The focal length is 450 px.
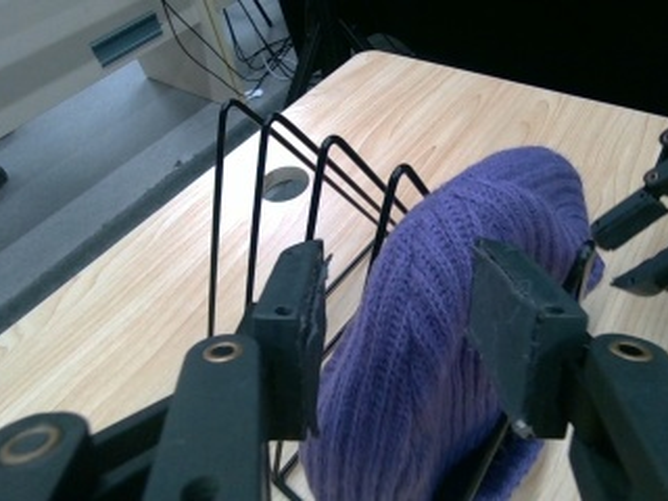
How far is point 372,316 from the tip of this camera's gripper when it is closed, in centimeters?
1.9

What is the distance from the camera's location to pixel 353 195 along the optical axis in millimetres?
405

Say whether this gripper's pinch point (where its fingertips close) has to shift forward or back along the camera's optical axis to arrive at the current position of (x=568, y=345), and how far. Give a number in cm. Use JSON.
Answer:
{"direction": "back", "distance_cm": 4.2}

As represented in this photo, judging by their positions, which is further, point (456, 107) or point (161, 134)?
point (161, 134)

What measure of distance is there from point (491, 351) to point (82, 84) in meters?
1.40

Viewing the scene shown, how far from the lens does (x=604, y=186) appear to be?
1.195ft

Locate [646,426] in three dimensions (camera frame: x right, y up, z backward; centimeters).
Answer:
(3.6, -2.1, -5.1)

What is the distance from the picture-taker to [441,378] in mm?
128

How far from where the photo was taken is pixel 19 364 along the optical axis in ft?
1.14

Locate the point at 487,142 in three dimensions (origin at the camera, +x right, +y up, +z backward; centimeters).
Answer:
(14.5, 10.2, -42.1)

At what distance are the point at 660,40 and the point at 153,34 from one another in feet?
4.26

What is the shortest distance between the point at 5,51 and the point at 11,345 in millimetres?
1011

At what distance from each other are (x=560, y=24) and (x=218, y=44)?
1007 millimetres

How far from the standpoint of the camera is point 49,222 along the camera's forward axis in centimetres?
137.4

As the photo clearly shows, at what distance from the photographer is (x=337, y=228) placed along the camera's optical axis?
382mm

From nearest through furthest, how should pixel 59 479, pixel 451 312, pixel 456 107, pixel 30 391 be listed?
pixel 59 479 < pixel 451 312 < pixel 30 391 < pixel 456 107

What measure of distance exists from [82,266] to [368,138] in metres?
1.07

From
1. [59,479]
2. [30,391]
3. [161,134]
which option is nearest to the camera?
[59,479]

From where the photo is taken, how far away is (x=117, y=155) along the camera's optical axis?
1.54m

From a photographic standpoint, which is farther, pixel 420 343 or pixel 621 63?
pixel 621 63

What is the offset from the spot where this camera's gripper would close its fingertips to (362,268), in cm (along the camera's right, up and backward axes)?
(0.8, -0.6, -23.8)

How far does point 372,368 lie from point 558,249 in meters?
0.08

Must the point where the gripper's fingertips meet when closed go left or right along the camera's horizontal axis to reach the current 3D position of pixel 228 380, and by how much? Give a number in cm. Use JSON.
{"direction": "left", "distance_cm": 2.9}

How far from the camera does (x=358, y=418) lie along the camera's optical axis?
5.07 inches

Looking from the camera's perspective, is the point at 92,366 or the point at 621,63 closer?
the point at 92,366

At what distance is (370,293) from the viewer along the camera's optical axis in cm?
13.2

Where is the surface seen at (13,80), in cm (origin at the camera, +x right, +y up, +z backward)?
(-75.6, 40.3, -109.7)
